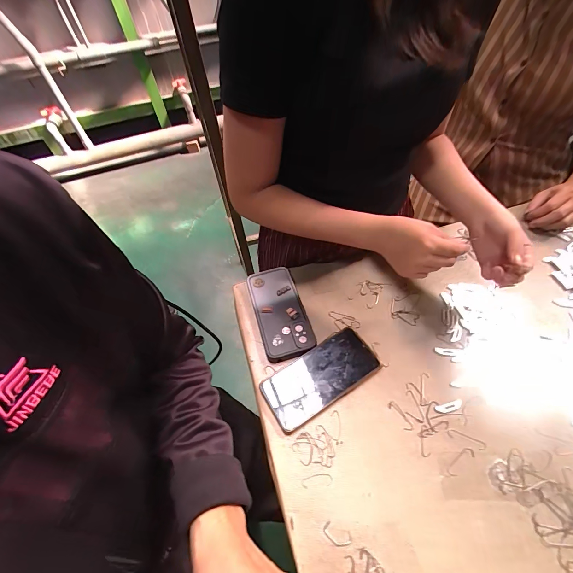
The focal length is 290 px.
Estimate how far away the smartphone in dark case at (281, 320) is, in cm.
49.1
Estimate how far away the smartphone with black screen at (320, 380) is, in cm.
41.7
